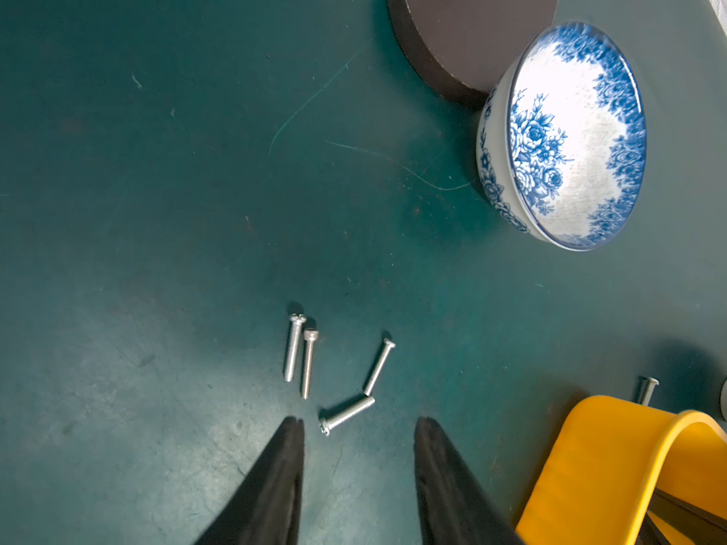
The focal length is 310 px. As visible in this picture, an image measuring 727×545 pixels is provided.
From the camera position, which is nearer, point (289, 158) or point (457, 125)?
point (289, 158)

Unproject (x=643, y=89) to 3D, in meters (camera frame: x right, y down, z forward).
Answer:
(0.264, -0.162, 0.284)

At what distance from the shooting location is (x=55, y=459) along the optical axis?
0.129 m

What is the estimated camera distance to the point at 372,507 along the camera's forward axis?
0.184 m

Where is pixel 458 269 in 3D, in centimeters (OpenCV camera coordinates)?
(6.3, -0.2, 20.6)

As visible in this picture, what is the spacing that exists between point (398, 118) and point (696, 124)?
359mm

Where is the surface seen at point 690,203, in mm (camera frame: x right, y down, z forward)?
(337, -67, 315)

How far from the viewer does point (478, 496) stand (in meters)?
0.066

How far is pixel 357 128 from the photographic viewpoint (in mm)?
178

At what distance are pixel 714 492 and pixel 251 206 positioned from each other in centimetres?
39.5

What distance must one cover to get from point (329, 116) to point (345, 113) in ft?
0.034

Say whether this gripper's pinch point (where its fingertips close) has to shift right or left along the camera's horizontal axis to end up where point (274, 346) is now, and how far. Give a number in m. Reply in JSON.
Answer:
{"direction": "left", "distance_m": 0.047}

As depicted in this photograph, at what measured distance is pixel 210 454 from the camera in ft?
0.496

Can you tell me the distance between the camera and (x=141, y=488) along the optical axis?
141 millimetres

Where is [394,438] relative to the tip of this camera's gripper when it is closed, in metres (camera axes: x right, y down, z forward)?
(0.019, 0.047, 0.092)

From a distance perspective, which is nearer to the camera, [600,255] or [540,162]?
[540,162]

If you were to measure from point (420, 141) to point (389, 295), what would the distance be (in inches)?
3.72

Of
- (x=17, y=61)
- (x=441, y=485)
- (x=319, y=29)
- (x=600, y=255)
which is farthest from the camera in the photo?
(x=600, y=255)

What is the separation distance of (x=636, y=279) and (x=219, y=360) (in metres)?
0.347

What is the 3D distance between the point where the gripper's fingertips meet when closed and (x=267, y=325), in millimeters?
84

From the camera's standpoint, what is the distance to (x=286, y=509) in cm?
7.7

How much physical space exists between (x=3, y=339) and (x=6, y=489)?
57 mm

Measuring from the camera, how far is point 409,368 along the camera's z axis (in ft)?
0.630

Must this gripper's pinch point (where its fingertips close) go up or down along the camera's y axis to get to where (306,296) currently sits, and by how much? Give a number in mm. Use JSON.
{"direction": "up", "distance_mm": 36}

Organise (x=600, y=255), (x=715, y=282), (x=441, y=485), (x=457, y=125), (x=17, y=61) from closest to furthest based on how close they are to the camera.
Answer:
(x=441, y=485) < (x=17, y=61) < (x=457, y=125) < (x=600, y=255) < (x=715, y=282)

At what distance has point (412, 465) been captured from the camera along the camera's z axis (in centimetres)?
19.4

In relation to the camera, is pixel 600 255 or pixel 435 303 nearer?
pixel 435 303
